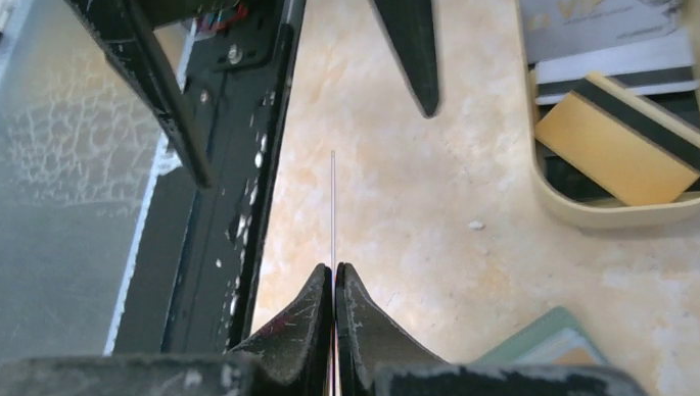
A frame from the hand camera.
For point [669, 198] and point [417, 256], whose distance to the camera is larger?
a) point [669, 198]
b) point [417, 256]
b
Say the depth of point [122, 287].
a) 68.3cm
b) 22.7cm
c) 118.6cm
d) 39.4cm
d
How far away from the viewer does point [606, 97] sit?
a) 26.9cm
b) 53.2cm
a
